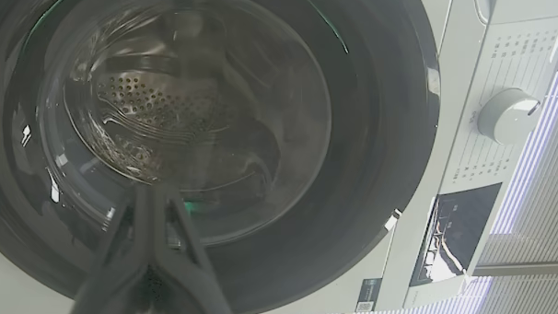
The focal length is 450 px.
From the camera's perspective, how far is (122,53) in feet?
1.475

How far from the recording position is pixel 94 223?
1.610 feet

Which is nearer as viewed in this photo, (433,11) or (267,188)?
(433,11)

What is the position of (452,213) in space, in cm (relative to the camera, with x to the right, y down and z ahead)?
(19.4, 6.5, 58.3)

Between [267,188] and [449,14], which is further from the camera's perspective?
[267,188]

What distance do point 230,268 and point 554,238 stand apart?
1.994 m

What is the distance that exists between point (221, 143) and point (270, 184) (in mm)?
71

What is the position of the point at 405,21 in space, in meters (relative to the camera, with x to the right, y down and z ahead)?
(0.101, -0.110, 0.401)

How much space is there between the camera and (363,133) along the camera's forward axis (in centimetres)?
46.6

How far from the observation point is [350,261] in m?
0.524

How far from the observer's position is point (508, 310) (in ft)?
7.556

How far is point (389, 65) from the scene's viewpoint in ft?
1.396

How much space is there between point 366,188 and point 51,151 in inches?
13.21

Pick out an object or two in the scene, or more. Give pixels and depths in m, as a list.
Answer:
- door (402, 70): 0.426 m
- knob (505, 115): 0.502 m

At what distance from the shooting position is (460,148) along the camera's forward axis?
53.2cm

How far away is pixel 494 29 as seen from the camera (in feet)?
1.521

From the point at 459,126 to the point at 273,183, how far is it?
0.642 feet

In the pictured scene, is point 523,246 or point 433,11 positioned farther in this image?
point 523,246
